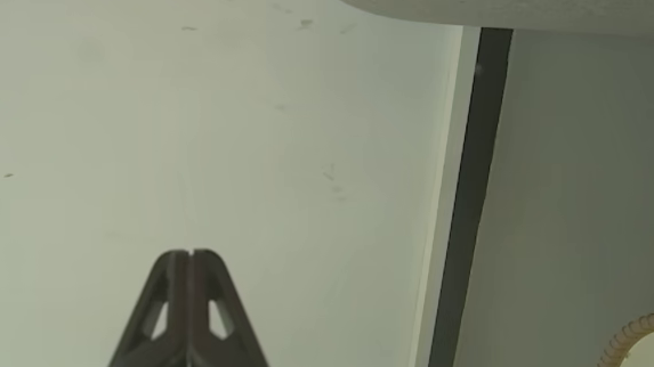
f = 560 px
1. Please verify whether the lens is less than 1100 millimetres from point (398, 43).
yes
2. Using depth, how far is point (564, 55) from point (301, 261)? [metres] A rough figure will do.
Estimated: 0.37 metres.
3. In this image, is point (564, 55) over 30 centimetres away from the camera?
yes
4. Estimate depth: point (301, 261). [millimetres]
That's 724 millimetres.
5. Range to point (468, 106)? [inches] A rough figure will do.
Approximately 28 inches.
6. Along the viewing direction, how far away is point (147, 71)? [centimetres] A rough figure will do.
Looks like 59 centimetres.
